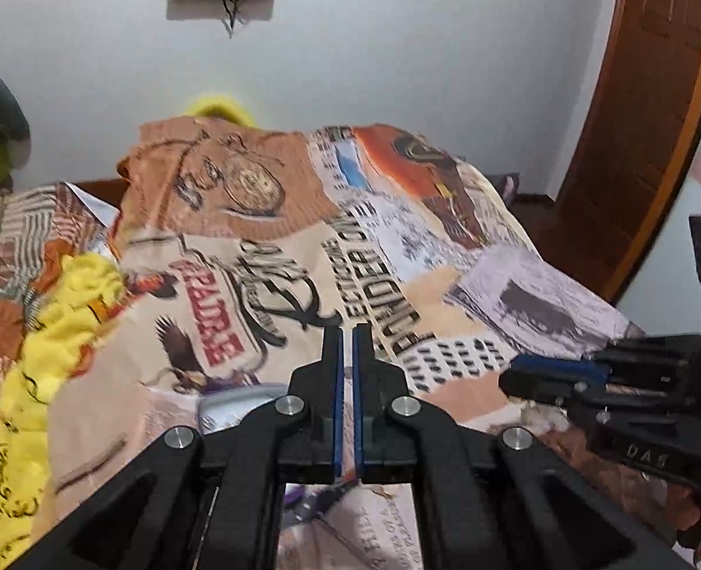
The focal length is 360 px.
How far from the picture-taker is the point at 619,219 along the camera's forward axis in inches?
62.49

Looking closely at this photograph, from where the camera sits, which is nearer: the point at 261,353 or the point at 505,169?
the point at 261,353

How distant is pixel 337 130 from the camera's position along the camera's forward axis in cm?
87.2

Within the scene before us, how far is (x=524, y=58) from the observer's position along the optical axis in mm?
1427

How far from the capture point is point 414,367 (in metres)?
0.300

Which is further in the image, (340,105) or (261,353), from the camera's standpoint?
(340,105)

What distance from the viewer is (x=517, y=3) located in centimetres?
120.0

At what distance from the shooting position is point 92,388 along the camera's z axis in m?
0.261

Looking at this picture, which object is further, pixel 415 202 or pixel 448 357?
pixel 415 202

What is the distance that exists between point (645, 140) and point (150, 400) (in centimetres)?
222.9

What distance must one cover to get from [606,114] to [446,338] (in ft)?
6.966

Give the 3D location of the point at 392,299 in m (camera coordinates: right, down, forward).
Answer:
(0.048, 0.017, 0.404)

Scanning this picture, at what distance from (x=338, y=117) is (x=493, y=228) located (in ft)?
3.440

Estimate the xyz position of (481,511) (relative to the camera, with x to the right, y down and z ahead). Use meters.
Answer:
(0.023, 0.040, 0.050)

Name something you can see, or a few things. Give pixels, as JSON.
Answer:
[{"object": "wooden door", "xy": [645, 93]}]

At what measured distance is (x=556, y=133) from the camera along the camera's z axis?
182.1 centimetres

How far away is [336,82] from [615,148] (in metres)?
1.616

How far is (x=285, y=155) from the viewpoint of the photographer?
2.492ft
